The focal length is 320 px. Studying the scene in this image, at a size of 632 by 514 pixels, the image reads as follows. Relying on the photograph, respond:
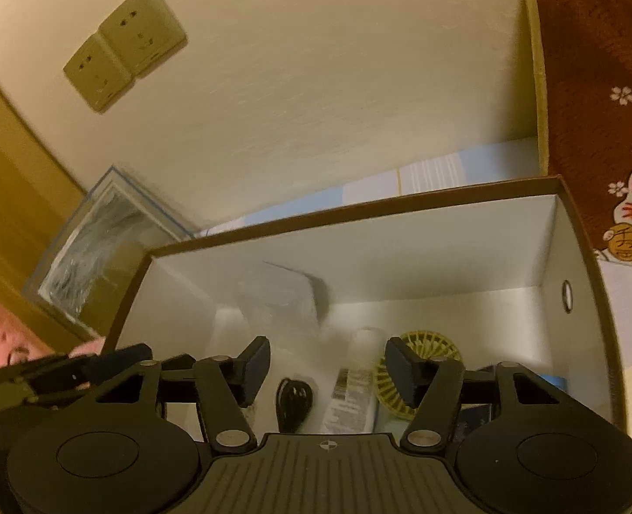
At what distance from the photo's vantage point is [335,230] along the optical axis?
21.0cm

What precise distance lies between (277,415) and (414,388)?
0.181 meters

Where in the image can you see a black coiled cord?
(294, 401)

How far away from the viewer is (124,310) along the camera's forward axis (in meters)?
0.257

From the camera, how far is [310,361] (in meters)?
0.273

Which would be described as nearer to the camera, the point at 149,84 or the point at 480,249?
the point at 480,249

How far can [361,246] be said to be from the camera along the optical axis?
21.9 cm

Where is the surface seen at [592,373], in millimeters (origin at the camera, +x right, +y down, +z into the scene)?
(130, 54, 105)

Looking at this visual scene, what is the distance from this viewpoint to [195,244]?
0.853ft

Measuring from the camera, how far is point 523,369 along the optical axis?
0.248 ft

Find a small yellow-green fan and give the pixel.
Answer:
(420, 352)

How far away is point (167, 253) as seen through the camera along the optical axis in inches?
11.05

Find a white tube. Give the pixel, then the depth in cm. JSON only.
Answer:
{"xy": [353, 392], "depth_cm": 22.3}

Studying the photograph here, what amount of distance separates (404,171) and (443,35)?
0.170m

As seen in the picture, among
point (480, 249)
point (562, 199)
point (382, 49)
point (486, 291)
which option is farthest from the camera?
point (382, 49)

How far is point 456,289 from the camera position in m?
0.242

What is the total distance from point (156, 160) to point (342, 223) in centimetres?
31.9

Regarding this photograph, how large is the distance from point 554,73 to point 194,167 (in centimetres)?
40.3

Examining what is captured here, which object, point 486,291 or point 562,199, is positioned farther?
point 486,291

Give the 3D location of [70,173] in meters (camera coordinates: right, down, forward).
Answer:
(-0.396, -0.136, 0.402)
